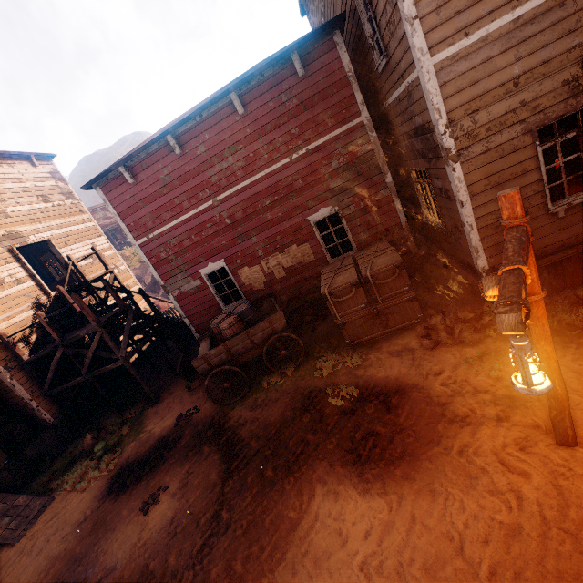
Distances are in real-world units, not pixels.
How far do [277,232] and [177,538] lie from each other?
292 inches

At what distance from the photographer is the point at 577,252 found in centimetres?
546

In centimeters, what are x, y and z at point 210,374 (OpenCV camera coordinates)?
(-213, 221, 772)

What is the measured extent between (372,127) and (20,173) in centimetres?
1530

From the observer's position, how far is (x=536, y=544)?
3072mm

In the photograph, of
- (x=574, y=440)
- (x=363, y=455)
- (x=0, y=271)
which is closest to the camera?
(x=574, y=440)

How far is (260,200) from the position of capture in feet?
28.4

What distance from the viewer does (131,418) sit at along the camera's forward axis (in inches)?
399

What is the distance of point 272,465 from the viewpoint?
18.3 ft

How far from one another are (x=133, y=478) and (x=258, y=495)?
4036 millimetres

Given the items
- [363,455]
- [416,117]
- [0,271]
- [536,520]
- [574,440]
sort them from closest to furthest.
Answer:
[536,520] → [574,440] → [363,455] → [416,117] → [0,271]

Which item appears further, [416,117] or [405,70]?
[416,117]

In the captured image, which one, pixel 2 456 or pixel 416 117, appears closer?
pixel 416 117

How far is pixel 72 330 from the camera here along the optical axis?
1246 centimetres

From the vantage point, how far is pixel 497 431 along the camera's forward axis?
13.9 ft

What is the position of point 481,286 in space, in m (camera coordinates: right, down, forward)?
(1.53, -0.04, 2.34)

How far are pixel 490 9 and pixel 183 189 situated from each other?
25.3 feet

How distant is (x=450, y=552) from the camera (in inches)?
131

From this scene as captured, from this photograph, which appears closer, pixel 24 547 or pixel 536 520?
pixel 536 520

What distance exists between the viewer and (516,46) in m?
4.51

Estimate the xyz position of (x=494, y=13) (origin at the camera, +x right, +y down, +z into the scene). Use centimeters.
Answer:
(306, -420, 439)

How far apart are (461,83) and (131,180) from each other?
27.9 feet

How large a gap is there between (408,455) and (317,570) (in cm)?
197
